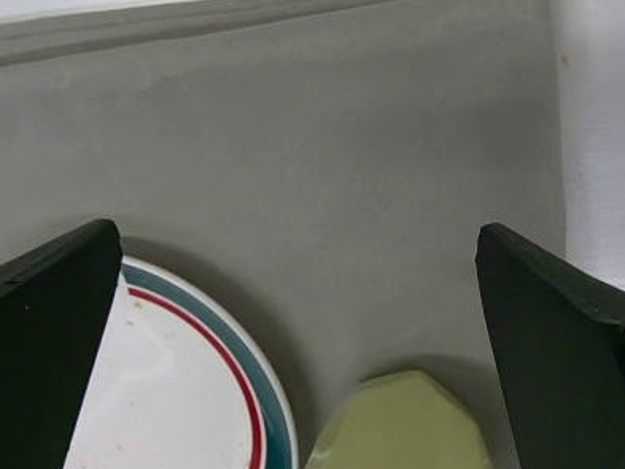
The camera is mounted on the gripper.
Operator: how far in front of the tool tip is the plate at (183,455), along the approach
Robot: 0.4 inches.
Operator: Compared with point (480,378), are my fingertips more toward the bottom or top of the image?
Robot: Top.
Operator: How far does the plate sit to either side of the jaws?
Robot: Left: 2.6 inches.
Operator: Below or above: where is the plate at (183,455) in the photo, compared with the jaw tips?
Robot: Below.
